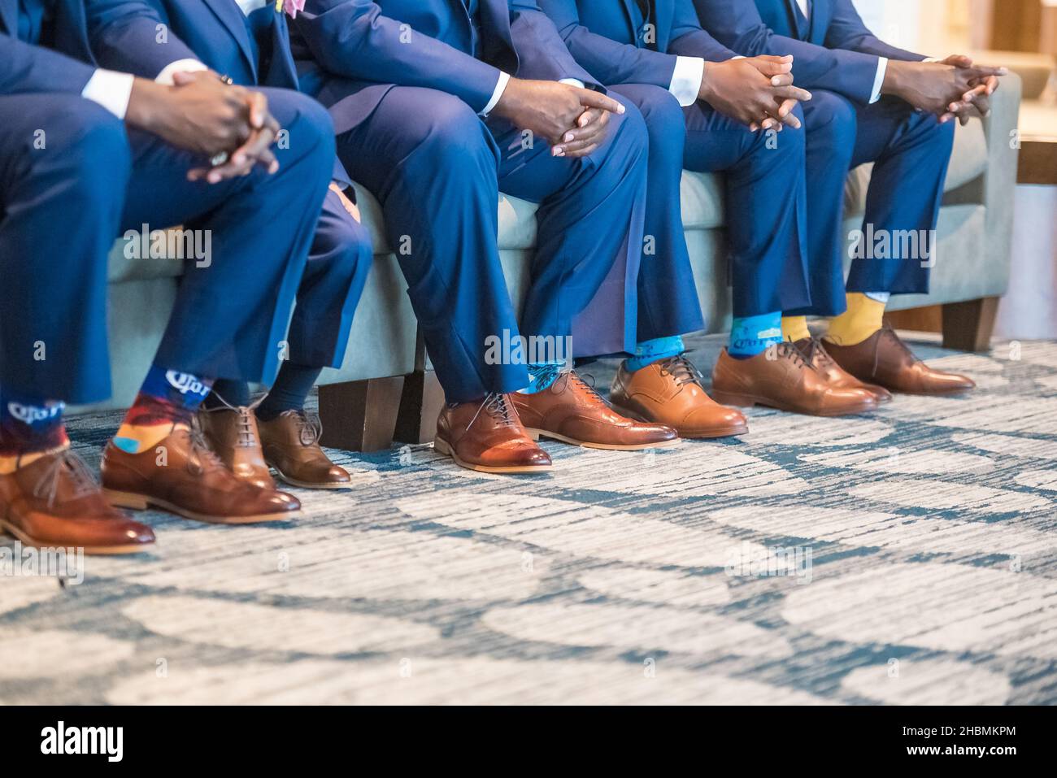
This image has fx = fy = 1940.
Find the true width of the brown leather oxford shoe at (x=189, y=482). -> 0.4 feet
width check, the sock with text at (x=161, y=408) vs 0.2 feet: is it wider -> Yes
